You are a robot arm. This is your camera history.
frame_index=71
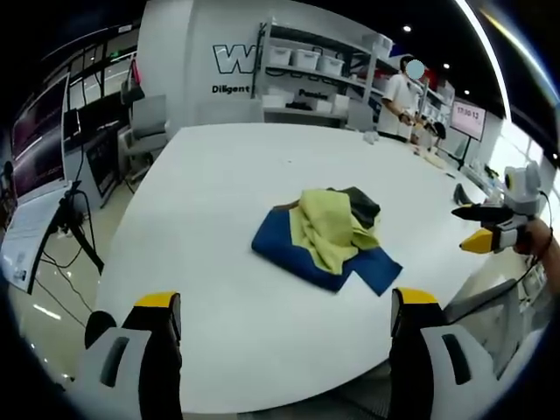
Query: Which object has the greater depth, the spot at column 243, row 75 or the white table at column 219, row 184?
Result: the spot at column 243, row 75
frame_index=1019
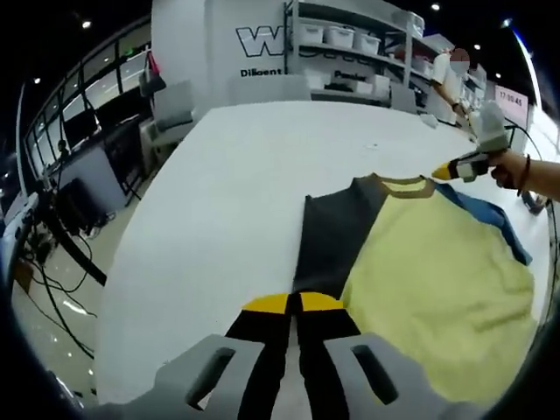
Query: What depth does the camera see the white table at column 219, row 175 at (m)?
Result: 0.288 m
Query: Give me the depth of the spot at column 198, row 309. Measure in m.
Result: 0.134 m
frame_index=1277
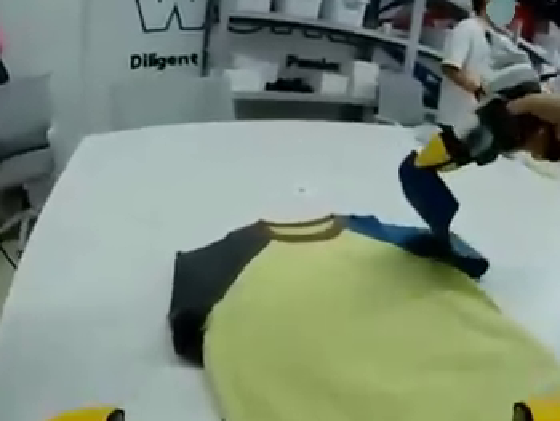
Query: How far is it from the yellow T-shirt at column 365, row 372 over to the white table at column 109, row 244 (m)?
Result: 0.366 m
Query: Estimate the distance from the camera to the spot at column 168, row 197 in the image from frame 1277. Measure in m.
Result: 0.566 m
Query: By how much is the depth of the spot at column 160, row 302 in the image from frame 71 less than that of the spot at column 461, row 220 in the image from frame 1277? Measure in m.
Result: 0.523 m
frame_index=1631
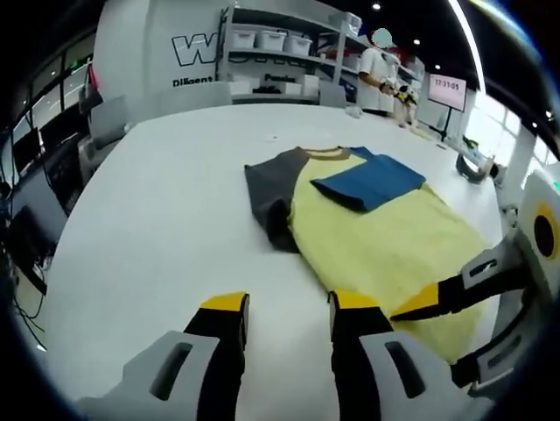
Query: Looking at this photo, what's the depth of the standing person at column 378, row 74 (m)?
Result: 1.113 m
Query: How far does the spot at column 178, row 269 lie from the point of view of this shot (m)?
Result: 0.149 m
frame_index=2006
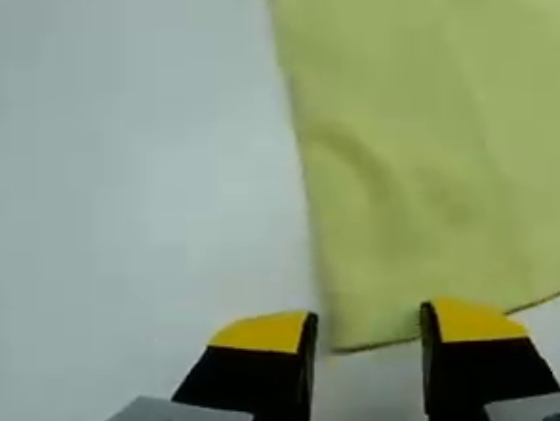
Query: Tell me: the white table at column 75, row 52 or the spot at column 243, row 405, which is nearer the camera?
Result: the spot at column 243, row 405
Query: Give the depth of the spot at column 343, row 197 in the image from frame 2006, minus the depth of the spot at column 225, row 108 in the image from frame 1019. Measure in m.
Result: -0.589 m
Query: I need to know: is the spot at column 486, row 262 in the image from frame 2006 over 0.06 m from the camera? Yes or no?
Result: yes
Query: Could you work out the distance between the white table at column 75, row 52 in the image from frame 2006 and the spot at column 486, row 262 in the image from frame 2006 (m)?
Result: 0.200 m
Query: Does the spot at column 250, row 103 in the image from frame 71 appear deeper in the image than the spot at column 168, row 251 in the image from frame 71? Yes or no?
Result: yes
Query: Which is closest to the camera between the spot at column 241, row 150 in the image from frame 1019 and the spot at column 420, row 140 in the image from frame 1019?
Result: the spot at column 241, row 150 in the image from frame 1019
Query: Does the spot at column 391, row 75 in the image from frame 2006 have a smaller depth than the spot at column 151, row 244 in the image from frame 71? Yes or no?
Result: yes
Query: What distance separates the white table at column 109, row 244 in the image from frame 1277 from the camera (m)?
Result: 0.429 m
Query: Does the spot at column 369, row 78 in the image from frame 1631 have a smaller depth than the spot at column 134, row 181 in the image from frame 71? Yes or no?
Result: yes
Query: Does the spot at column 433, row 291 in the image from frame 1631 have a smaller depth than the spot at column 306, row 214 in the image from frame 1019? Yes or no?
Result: yes
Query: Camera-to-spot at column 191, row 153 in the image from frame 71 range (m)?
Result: 0.599 m
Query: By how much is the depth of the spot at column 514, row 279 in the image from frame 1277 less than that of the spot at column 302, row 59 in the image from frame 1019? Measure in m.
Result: 1.440 m
